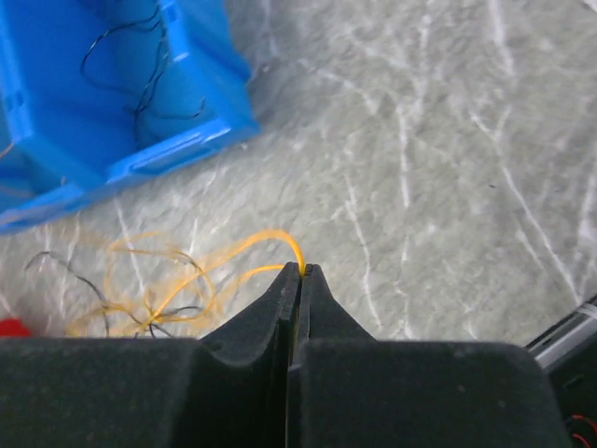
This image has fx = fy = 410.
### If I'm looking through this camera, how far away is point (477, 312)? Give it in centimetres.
30.9 centimeters

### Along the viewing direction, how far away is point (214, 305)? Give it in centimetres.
38.8 centimeters

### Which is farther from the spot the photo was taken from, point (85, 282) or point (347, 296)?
point (85, 282)

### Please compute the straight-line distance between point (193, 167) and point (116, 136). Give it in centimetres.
7.6 centimeters

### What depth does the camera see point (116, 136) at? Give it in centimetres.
38.5 centimeters

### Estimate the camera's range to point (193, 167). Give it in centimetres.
39.2 centimeters

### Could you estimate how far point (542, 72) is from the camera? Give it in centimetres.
29.0 centimeters

